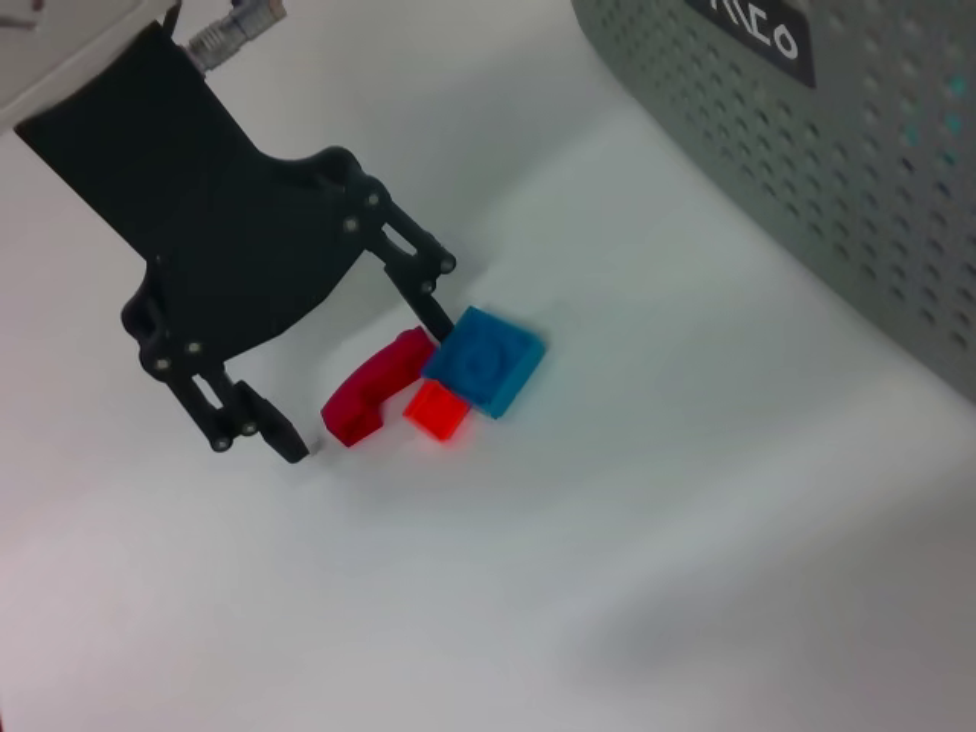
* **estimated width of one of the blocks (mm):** 19
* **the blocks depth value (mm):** 320
